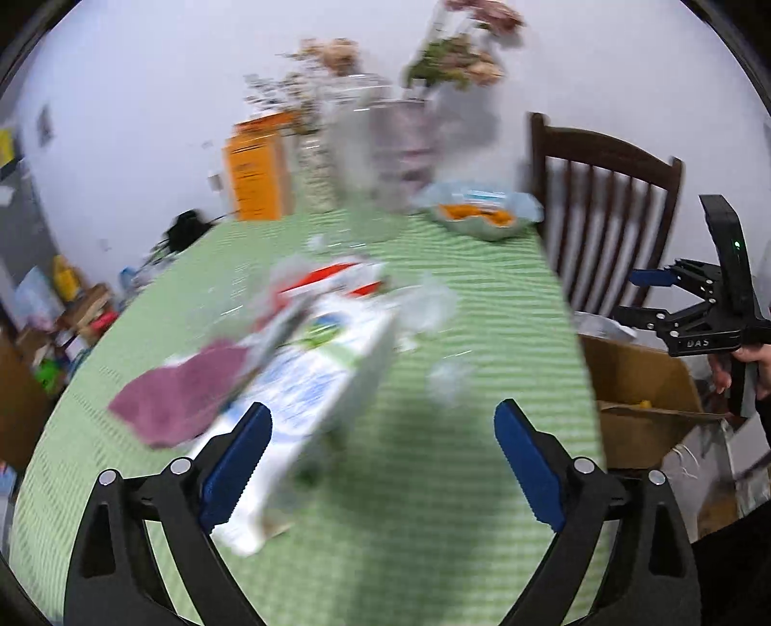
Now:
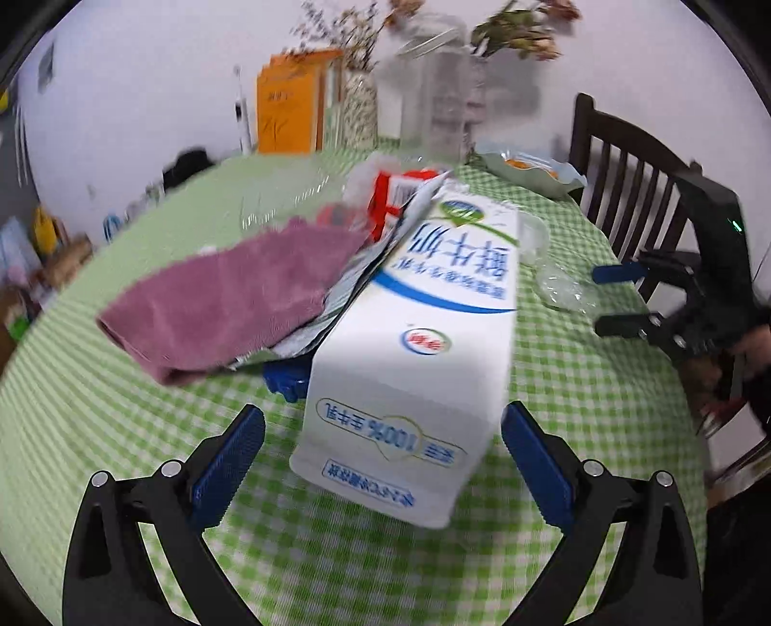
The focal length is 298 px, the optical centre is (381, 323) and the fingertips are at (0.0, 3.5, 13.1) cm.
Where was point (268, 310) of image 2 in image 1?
[197, 413]
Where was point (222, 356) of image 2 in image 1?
[178, 438]
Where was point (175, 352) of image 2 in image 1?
[154, 434]
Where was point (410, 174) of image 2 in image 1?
[307, 279]
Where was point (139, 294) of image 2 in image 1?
[129, 394]
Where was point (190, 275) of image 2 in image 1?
[158, 382]
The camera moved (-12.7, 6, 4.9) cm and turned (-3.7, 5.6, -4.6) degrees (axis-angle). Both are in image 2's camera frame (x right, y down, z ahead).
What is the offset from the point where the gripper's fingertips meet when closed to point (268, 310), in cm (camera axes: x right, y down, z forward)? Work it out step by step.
In image 1: (197, 413)
Lens distortion: too large to triangulate
Estimated depth ≈ 14.8 cm
Right of the camera ≈ -6.0 cm
Down from the camera ≈ -0.7 cm
Offset = (right, down, depth) - fingertips = (-6.0, -0.7, 14.8) - (0.0, 3.5, 13.1) = (-6.0, -4.2, 1.7) cm
If I closed now, would that point be between the fingertips? no
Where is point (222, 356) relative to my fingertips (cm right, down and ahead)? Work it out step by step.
In image 1: (178, 438)
Lens distortion: too large to triangulate
Estimated depth ≈ 14.4 cm
Right of the camera ≈ -8.6 cm
Down from the camera ≈ 1.8 cm
Offset = (right, down, depth) - fingertips = (-8.6, 1.8, 14.4) - (0.0, 3.5, 13.1) = (-8.6, -1.7, 1.3) cm
If I closed now, would that point be between the fingertips? no
